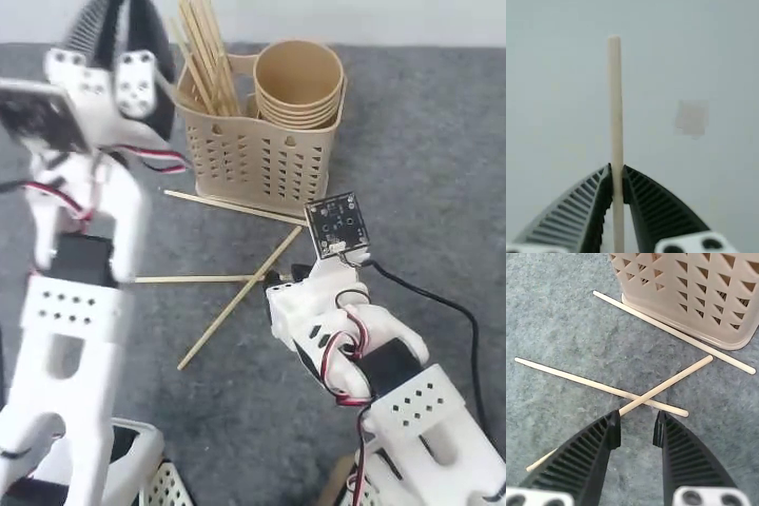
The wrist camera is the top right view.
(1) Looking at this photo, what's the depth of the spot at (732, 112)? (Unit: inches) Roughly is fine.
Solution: 15 in
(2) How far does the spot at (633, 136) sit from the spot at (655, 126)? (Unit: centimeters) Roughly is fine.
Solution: 4 cm
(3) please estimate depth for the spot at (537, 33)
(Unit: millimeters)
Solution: 324 mm
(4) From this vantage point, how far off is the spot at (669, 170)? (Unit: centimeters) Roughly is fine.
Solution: 39 cm
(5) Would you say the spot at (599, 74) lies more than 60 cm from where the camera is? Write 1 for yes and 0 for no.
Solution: 0
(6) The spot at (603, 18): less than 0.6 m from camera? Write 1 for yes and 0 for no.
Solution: 1
